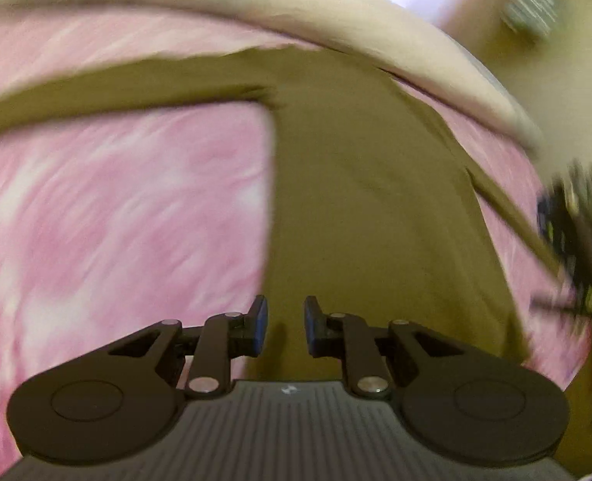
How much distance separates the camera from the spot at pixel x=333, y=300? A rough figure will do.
About 0.23 m
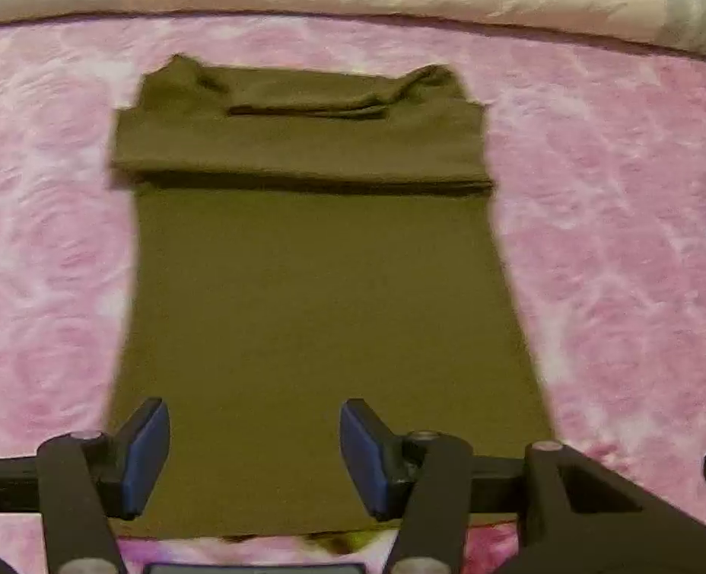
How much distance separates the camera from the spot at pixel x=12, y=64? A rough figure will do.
About 0.58 m
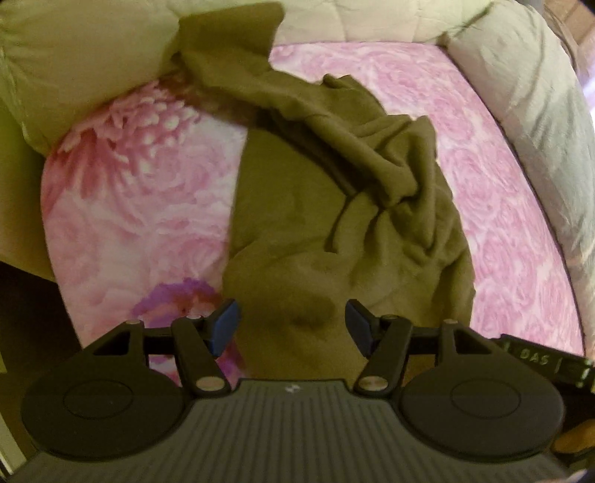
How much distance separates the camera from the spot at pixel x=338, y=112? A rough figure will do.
About 0.31 m
